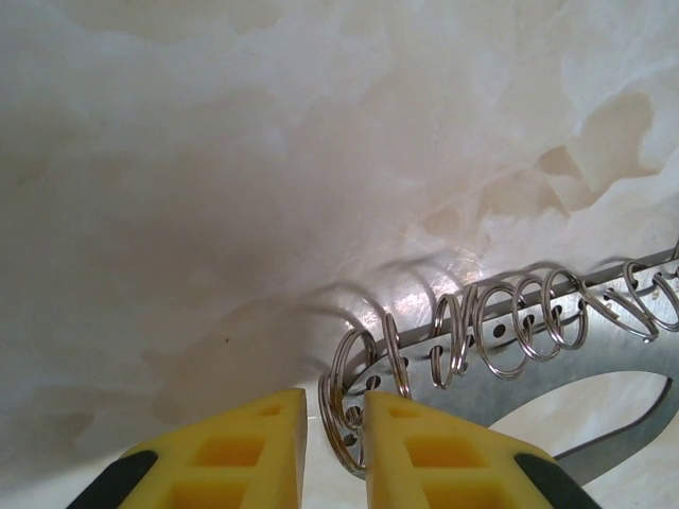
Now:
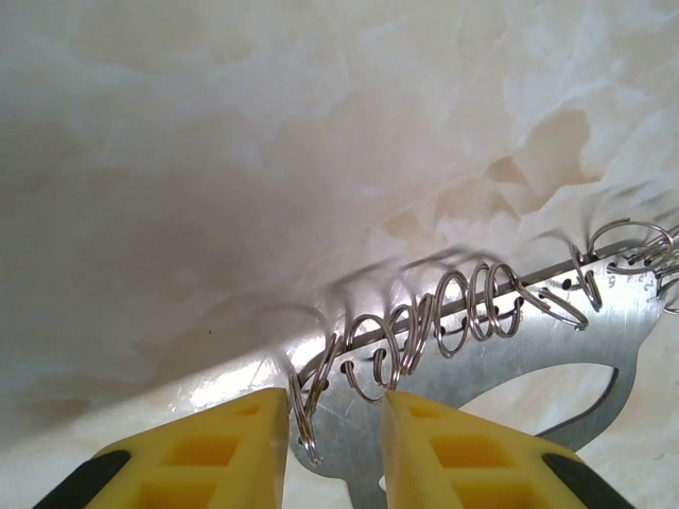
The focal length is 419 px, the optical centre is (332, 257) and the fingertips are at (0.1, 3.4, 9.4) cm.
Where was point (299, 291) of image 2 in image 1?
[329, 291]
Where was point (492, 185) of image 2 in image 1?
[542, 177]
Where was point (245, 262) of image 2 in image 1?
[268, 263]
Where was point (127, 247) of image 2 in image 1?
[135, 245]
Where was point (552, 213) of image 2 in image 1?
[605, 210]
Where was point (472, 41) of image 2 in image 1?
[530, 11]
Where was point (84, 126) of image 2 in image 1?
[85, 104]
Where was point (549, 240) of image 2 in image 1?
[600, 239]
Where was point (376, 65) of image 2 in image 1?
[421, 37]
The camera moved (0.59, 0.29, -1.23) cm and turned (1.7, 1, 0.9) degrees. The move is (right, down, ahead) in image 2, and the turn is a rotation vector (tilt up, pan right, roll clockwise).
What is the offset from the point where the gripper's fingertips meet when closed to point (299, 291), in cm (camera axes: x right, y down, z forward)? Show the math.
Same point in image 1: (329, 291)
Lens distortion: small
With the camera's turn undone = (329, 291) rotated by (-1.7, -1, -0.9) degrees = (322, 304)
Disparity in x = 322 - 299 = 23 px
Pixels from centre = 322 - 332 = -10 px
Depth = (focal length * move right - pixels from centre * move ahead) / disparity = (419 * 0.59 - (-10) * (-1.23)) / 23 = (247.21 - 12.3) / 23 = 234.91 / 23 = 10.2 cm
Right of the camera = (x - centre x) * depth / focal length = (299 - 332) * 10.2 / 419 = -0.8 cm
Down from the camera = (y - centre y) * depth / focal length = (291 - 257) * 10.2 / 419 = 0.8 cm
From the fingertips = (right, down, depth) - fingertips = (-0.8, 0.8, 10.2) - (0.1, 3.4, 9.4) = (-0.9, -2.6, 0.8) cm
Is that point where the fingertips would close? no
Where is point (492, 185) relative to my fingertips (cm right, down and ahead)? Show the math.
Same point in image 1: (542, 177)
Lens distortion: small
With the camera's turn undone = (542, 177) rotated by (-1.7, -1, -0.9) degrees = (531, 187)
Disparity in x = 531 - 492 = 39 px
Pixels from centre = 531 - 332 = 199 px
Depth = (focal length * move right - pixels from centre * move ahead) / disparity = (419 * 0.59 - 199 * (-1.23)) / 39 = (247.21 - (-244.77)) / 39 = 491.98 / 39 = 12.6 cm
Right of the camera = (x - centre x) * depth / focal length = (492 - 332) * 12.6 / 419 = 4.8 cm
Down from the camera = (y - centre y) * depth / focal length = (185 - 257) * 12.6 / 419 = -2.2 cm
From the fingertips = (right, down, depth) - fingertips = (4.8, -2.2, 12.6) - (0.1, 3.4, 9.4) = (4.7, -5.6, 3.2) cm
Is that point where the fingertips would close? no
